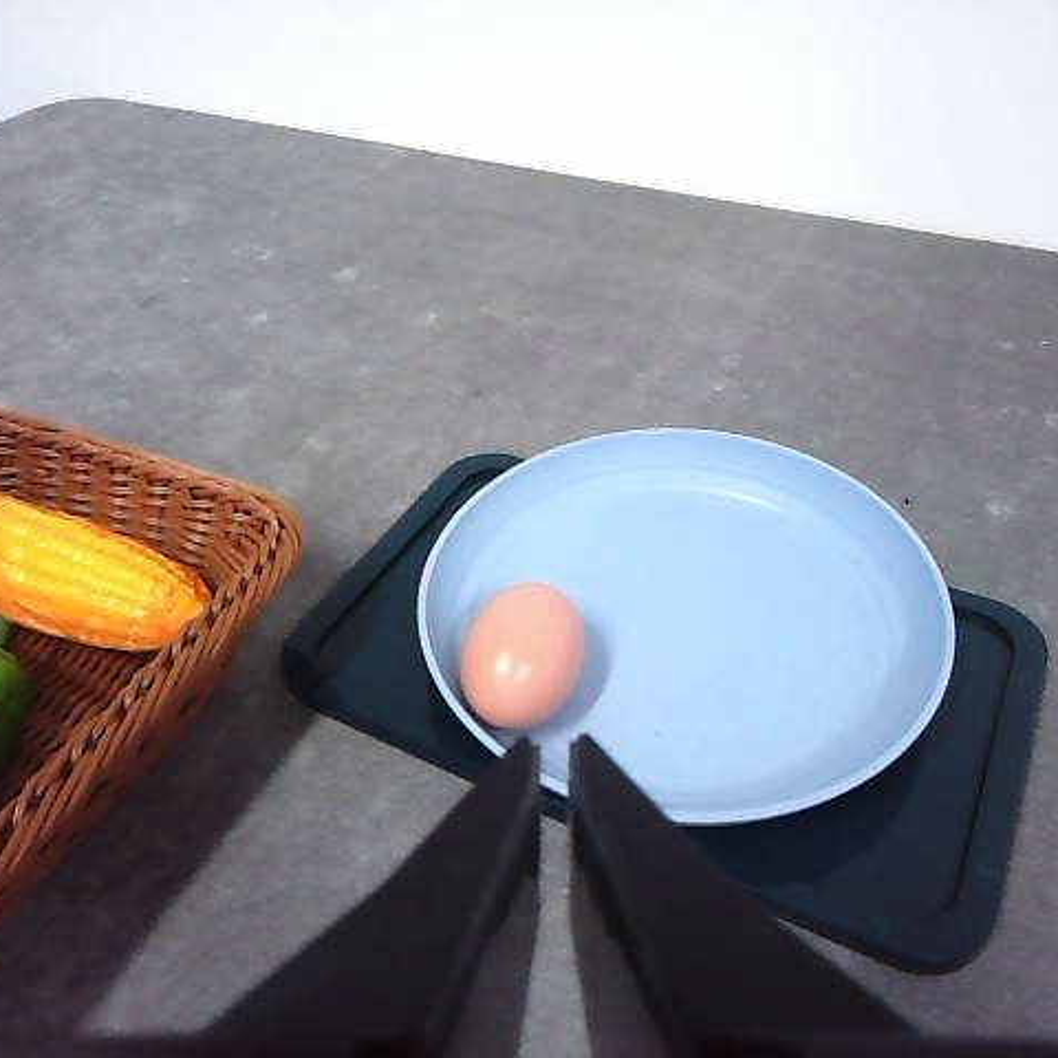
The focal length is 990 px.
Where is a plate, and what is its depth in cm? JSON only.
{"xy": [763, 605], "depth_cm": 40.3}
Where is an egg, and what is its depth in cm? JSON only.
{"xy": [523, 649], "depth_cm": 34.4}
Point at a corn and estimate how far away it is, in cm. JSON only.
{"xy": [38, 567], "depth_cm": 36.8}
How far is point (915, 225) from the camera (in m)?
0.68
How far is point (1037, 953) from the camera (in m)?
0.31
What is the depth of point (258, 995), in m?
0.07
